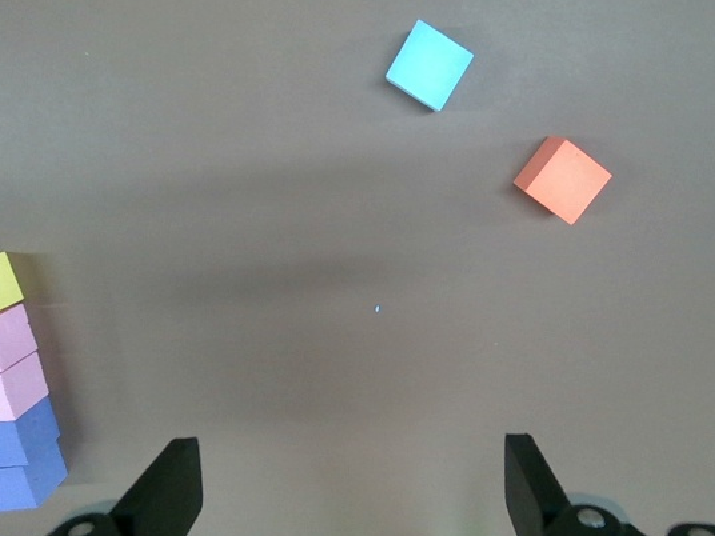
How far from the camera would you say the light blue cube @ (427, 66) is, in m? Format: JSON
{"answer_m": 0.466}

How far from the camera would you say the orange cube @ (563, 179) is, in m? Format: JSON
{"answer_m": 0.485}

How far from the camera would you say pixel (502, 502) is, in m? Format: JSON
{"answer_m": 0.668}

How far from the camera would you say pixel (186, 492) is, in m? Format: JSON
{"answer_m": 0.144}

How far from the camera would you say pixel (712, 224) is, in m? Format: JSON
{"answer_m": 0.541}

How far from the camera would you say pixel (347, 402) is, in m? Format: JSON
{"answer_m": 0.642}

